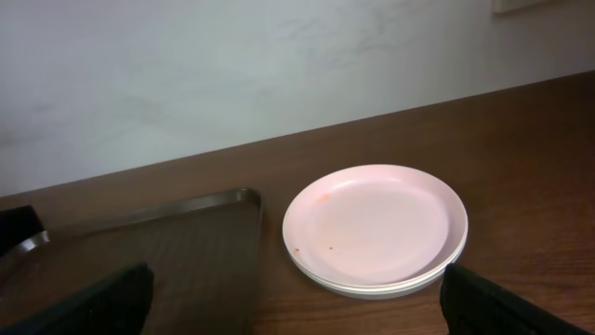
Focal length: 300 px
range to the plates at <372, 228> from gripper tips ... 254 millimetres
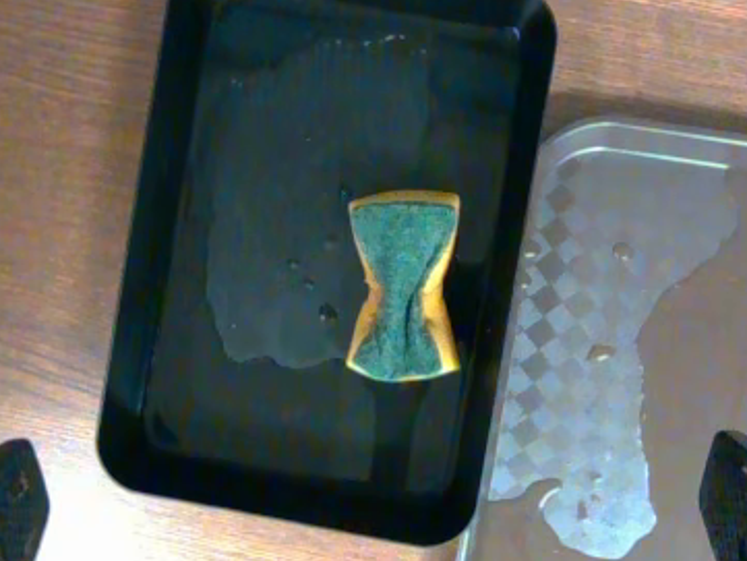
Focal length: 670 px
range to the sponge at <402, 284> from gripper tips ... 235 millimetres
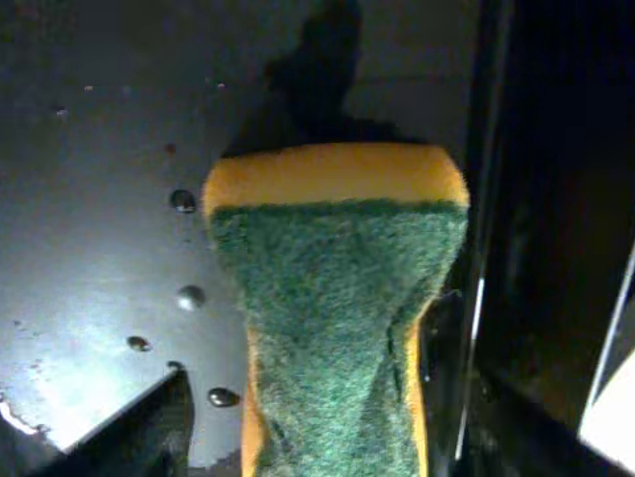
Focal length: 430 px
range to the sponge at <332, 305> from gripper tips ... 21 millimetres
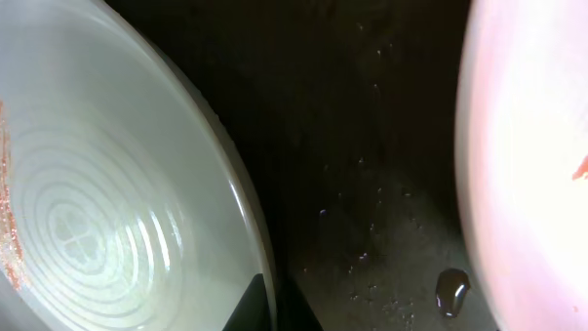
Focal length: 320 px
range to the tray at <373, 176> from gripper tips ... 45 millimetres
